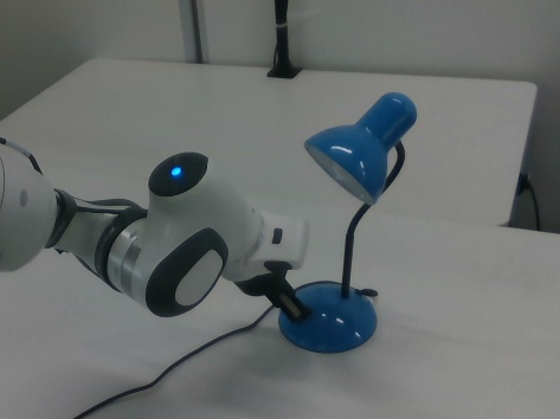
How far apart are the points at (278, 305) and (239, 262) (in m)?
0.154
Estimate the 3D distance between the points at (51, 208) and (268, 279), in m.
0.350
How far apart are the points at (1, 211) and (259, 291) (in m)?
0.410
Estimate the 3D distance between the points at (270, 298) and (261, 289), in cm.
5.0
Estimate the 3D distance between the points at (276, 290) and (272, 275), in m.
0.028
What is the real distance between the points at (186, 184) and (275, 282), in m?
0.217
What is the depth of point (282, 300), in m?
0.927
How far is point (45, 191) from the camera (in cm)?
63.2
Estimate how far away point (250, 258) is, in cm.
84.1
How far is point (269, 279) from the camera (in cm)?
89.3
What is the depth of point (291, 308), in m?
0.925
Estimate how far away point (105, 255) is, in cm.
81.4
